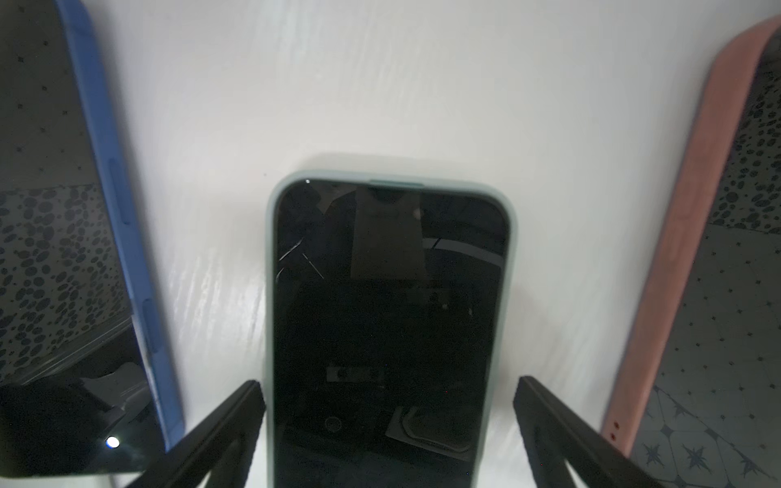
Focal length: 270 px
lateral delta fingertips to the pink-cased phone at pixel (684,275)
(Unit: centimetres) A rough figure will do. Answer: 9 cm right
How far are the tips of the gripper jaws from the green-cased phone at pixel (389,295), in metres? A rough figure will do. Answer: 0.04 m
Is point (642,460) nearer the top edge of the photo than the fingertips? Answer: no
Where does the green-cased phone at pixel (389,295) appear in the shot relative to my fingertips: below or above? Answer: above
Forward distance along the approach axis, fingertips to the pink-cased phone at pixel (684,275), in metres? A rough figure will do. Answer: 0.01 m
